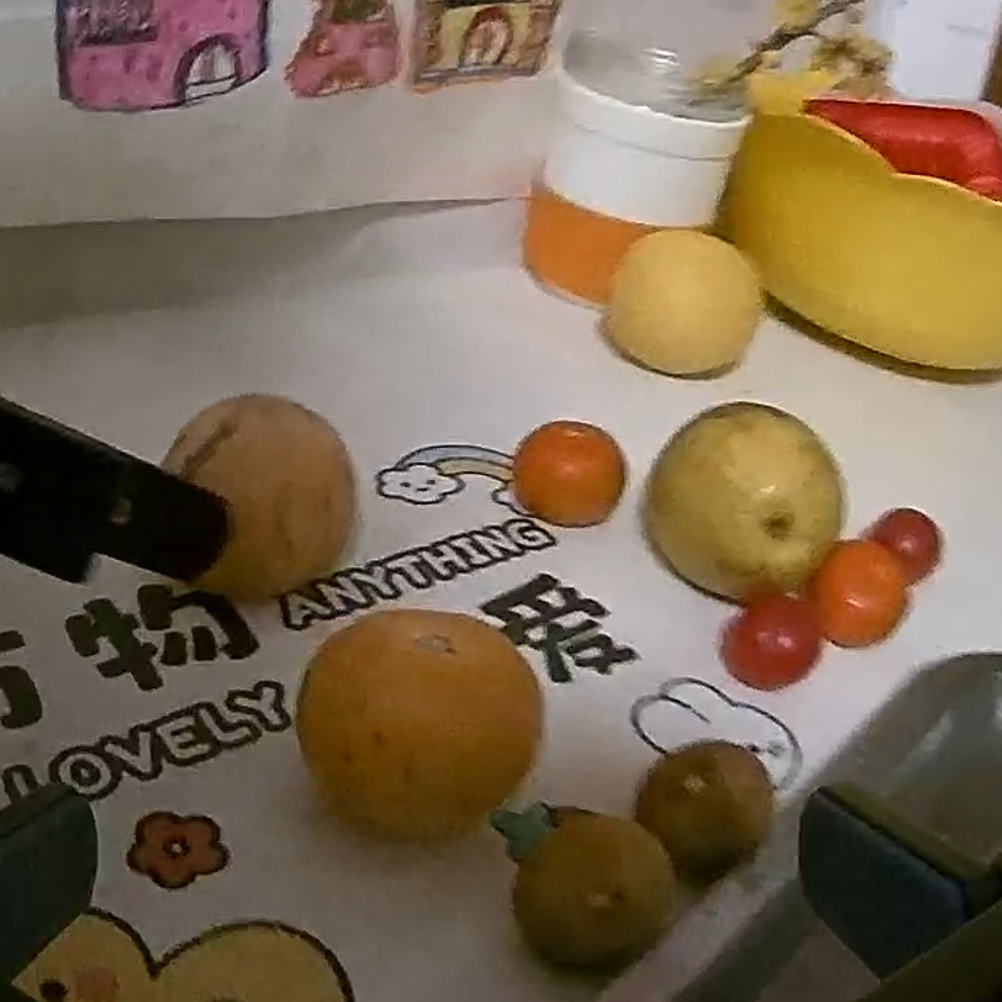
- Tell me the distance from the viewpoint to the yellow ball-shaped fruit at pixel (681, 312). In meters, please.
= 0.392
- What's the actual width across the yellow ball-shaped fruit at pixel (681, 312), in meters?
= 0.057
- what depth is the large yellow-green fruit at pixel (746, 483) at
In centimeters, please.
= 26.9
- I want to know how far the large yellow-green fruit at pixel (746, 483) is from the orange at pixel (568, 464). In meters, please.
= 0.056
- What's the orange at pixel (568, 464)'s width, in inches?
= 1.3
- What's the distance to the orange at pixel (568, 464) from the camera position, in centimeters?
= 30.6
